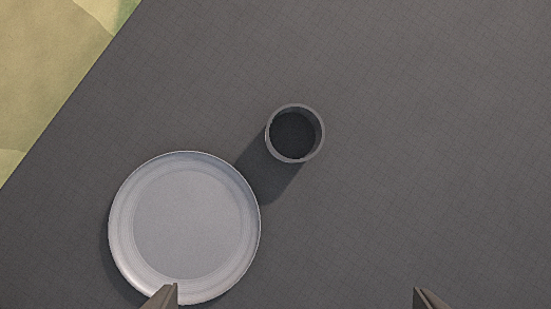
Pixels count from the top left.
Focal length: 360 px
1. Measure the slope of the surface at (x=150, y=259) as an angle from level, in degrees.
2 deg
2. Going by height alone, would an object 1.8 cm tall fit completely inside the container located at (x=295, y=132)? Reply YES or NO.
YES
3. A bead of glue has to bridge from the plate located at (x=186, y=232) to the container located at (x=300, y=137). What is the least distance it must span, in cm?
3.9 cm
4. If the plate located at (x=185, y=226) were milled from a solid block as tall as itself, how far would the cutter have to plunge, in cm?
1.1 cm
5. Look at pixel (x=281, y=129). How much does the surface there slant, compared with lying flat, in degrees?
0 deg
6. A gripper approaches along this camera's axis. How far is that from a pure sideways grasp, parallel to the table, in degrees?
86 deg
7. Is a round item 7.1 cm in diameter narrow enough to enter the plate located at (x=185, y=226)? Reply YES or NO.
YES
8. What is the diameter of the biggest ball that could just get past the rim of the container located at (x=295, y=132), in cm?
5.3 cm
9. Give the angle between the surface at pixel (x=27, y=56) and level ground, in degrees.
90 deg
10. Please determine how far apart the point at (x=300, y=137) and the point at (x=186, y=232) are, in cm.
16.0 cm
